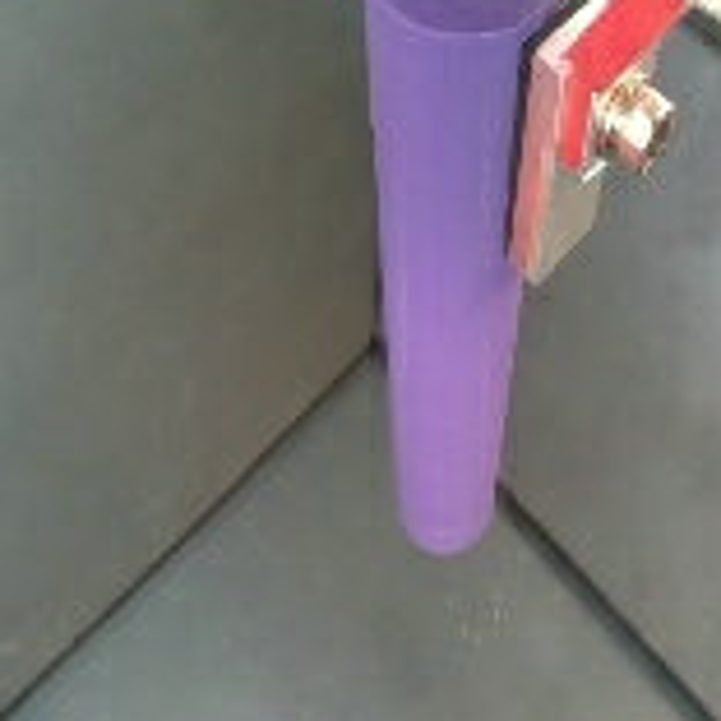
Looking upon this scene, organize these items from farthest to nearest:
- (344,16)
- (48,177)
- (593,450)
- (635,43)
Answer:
(344,16), (593,450), (48,177), (635,43)

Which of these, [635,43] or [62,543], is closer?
[635,43]

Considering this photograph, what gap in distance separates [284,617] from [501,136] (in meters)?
0.28

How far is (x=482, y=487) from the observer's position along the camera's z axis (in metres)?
0.22

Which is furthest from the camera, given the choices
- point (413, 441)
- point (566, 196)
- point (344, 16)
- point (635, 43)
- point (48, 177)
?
point (344, 16)

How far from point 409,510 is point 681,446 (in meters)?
0.18

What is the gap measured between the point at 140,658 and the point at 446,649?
0.479 feet

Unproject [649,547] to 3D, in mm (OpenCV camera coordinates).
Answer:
(142, 69, 348)

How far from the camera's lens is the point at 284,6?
38.3 cm

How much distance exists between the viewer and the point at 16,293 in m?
0.33

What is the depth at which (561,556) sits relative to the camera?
381 millimetres

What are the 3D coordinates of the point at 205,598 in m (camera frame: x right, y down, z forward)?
(-0.076, 0.088, 0.372)

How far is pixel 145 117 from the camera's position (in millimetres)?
352

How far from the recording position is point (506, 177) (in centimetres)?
13.5

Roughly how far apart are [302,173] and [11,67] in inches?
5.59

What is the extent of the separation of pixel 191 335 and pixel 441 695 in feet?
0.59

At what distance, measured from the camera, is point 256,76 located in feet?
1.24

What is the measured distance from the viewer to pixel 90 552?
13.97 inches

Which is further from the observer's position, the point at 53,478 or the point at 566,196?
the point at 53,478

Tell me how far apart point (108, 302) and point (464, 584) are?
204 mm

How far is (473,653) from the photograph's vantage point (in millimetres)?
360

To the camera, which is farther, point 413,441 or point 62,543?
point 62,543

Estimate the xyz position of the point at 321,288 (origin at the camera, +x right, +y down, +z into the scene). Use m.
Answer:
(-0.021, -0.030, 0.408)
